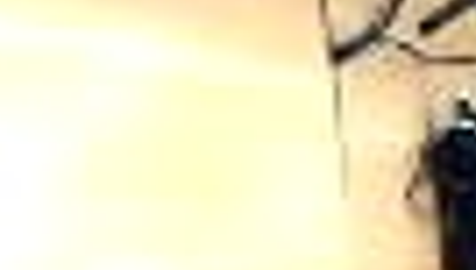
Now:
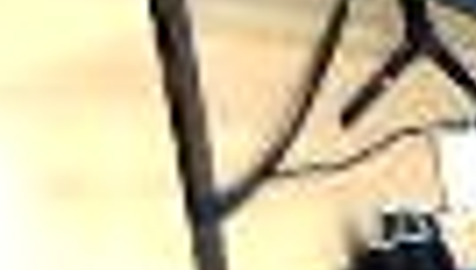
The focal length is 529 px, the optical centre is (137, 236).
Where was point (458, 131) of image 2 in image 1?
out of view
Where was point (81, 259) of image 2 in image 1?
[251, 28]
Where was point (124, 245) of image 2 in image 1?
[280, 31]
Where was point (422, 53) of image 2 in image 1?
out of view
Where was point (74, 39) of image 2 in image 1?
out of view
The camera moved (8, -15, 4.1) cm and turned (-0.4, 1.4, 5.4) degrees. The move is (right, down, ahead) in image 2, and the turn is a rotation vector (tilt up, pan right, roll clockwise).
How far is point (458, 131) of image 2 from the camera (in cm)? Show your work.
In image 1: out of view, so can't triangulate
Depth by eye ≈ 63.2 cm
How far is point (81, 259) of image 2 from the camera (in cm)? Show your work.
In image 1: (251, 28)
Lens distortion: too large to triangulate
Depth by eye ≈ 27.5 cm
